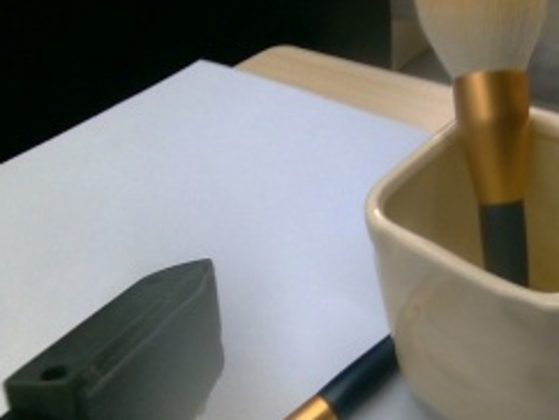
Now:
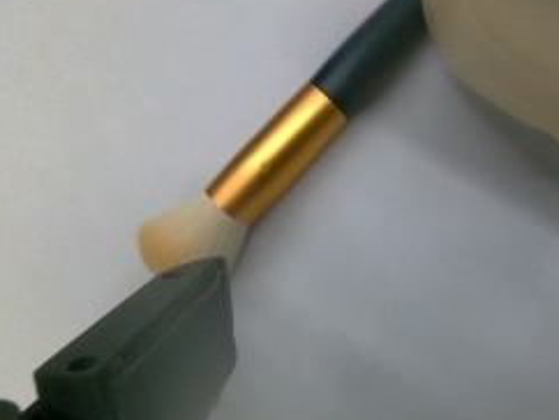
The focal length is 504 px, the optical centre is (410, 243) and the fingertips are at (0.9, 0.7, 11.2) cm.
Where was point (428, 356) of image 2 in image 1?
out of view
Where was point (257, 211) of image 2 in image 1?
out of view
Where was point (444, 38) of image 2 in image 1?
[407, 369]
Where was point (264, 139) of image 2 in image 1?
out of view
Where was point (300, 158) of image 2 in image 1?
out of view
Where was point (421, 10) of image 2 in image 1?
[394, 353]
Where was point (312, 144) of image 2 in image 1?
out of view
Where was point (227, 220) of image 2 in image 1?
out of view
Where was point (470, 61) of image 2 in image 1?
[423, 382]
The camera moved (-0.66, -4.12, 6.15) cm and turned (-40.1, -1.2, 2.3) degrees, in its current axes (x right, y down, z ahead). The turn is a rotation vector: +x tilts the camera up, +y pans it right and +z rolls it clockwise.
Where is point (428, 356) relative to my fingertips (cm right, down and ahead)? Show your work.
In image 1: out of view, so can't triangulate
Depth: about 15.5 cm
Right of the camera = (x - centre x) * depth / focal length = (428 - 410) * 15.5 / 504 = 0.6 cm
Down from the camera = (y - centre y) * depth / focal length = (356 - 243) * 15.5 / 504 = 3.5 cm
From the fingertips = (right, down, depth) - fingertips = (0.6, 3.5, 15.5) - (0.9, 0.7, 11.2) = (-0.3, 2.8, 4.3) cm
Would closing now pinch that exact spot? no
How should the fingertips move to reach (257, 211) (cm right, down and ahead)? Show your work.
In image 1: out of view, so can't triangulate
Depth: about 15.4 cm
Right of the camera = (x - centre x) * depth / focal length = (257 - 410) * 15.4 / 504 = -4.7 cm
Down from the camera = (y - centre y) * depth / focal length = (211 - 243) * 15.4 / 504 = -1.0 cm
From the fingertips = (right, down, depth) - fingertips = (-4.7, -1.0, 15.4) - (0.9, 0.7, 11.2) = (-5.6, -1.7, 4.2) cm
Would closing now pinch that exact spot? no
